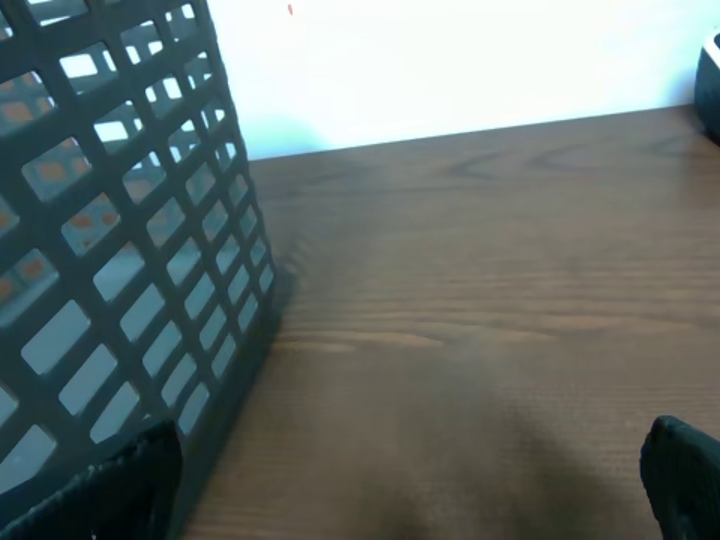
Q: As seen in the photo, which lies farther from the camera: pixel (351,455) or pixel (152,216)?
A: pixel (351,455)
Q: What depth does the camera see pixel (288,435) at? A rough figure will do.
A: ~29 centimetres
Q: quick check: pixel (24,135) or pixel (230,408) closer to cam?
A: pixel (24,135)
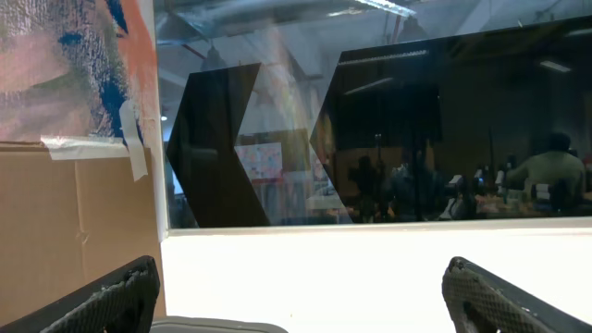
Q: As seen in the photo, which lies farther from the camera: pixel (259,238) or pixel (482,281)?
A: pixel (259,238)
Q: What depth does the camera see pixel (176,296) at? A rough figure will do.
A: ~78 centimetres
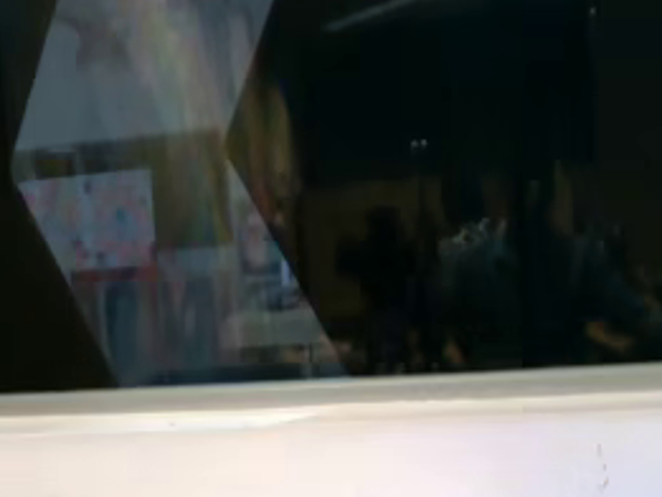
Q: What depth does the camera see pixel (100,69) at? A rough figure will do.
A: ~72 centimetres
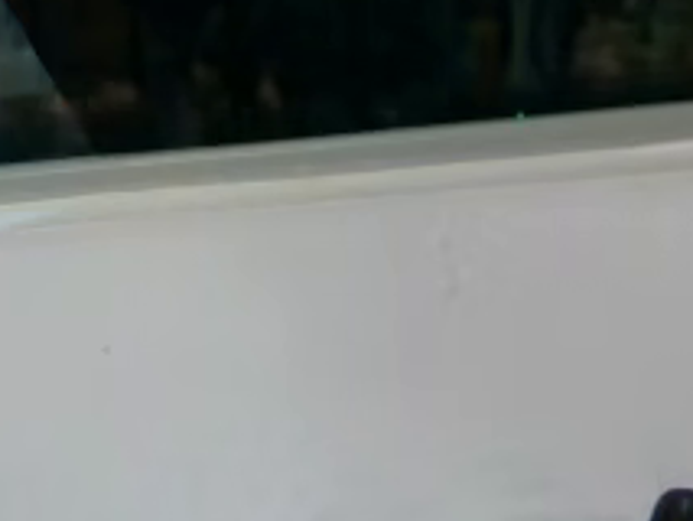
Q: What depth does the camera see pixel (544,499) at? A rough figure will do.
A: ~67 centimetres
